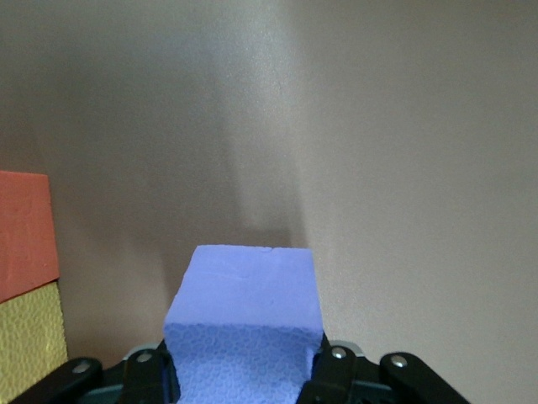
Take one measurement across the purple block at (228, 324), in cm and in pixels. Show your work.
True size ≈ 5.4 cm
Opposite edges: (165, 324), (322, 324)
Size in pixels = 322 − 165 = 157 px
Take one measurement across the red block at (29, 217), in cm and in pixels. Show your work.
True size ≈ 6.1 cm
Opposite edges: (29, 173), (29, 290)
Size in pixels = 290 − 173 = 117 px
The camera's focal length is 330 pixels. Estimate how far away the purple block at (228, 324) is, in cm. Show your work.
Distance = focal length × true size ÷ size in pixels = 330 × 5.4 ÷ 157 = 11.4 cm
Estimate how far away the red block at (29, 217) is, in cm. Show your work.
Distance = focal length × true size ÷ size in pixels = 330 × 6.1 ÷ 117 = 17.2 cm
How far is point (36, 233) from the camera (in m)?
0.172
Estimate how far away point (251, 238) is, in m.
0.195
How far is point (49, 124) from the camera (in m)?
0.187
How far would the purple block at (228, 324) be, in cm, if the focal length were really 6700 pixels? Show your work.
Distance = focal length × true size ÷ size in pixels = 6700 × 5.4 ÷ 157 = 230.4 cm
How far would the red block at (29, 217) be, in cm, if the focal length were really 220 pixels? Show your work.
Distance = focal length × true size ÷ size in pixels = 220 × 6.1 ÷ 117 = 11.5 cm
